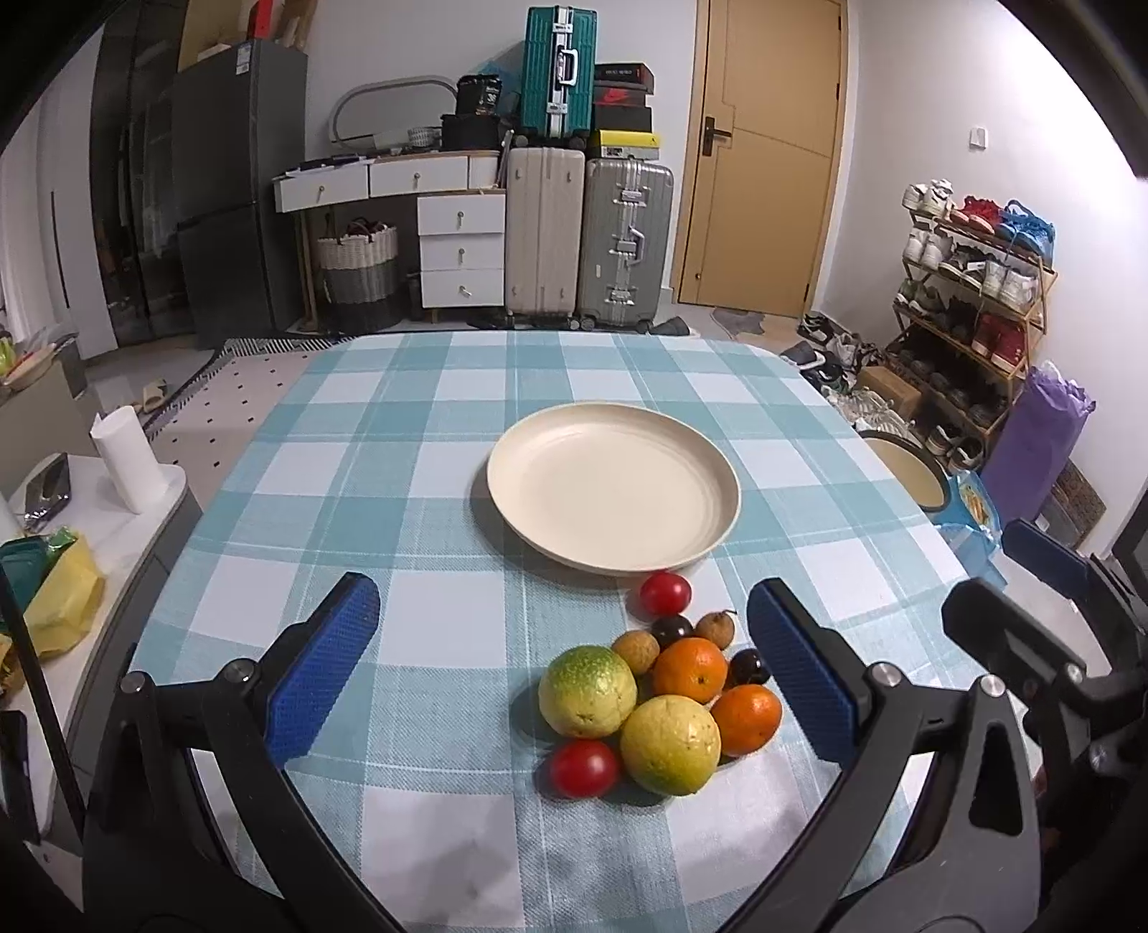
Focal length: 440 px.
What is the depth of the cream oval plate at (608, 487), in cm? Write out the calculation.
True size ~ 22.0 cm
Edge pixels: (487, 464), (737, 514)
Size in pixels = sqrt((737 - 487)**2 + (514 - 464)**2) = 255 px
Distance = focal length * true size / size in pixels = 440 * 22.0 / 255 = 38.0 cm
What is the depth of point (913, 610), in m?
0.287
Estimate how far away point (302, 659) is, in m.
0.069
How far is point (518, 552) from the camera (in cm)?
33.9
